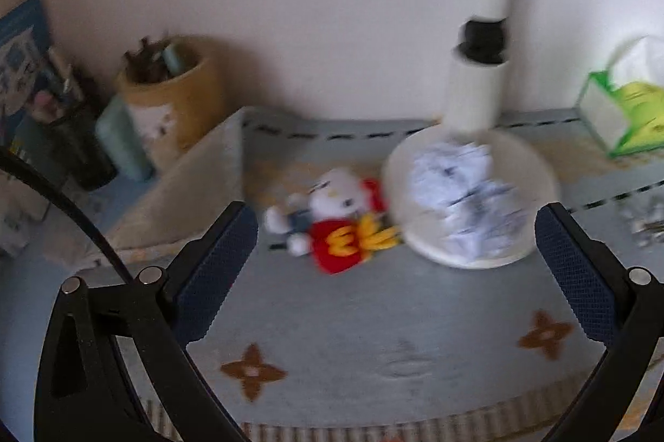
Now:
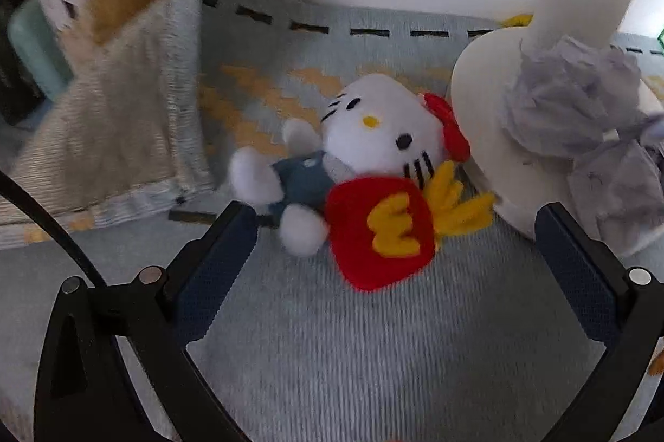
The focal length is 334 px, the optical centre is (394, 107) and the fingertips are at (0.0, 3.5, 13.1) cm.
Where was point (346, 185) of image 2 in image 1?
[319, 223]
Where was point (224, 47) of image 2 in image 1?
[253, 151]
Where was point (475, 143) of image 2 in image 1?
[393, 202]
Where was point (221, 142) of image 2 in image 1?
[256, 204]
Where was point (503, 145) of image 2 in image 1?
[410, 203]
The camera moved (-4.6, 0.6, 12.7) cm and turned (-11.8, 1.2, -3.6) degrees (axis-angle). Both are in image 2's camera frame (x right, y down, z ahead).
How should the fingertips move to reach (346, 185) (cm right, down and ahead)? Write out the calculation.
In image 1: (319, 223)
Lens distortion: too large to triangulate
Estimated depth ≈ 10.7 cm
Right of the camera = (x − centre x) × depth ÷ focal length = (346 − 394) × 10.7 ÷ 334 = -1.5 cm
Down from the camera = (y − centre y) × depth ÷ focal length = (185 − 107) × 10.7 ÷ 334 = 2.5 cm
Offset = (right, down, depth) − fingertips = (-1.5, 2.5, 10.7) − (0.0, 3.5, 13.1) = (-1.5, -1.0, -2.4) cm
Between the fingers? maybe
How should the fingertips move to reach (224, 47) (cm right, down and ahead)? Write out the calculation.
In image 1: (253, 151)
Lens distortion: too large to triangulate
Estimated depth ≈ 17.2 cm
Right of the camera ≈ -9.8 cm
Down from the camera ≈ -3.5 cm
Offset = (right, down, depth) − fingertips = (-9.8, -3.5, 17.2) − (0.0, 3.5, 13.1) = (-9.8, -7.0, 4.1) cm
Between the fingers? no
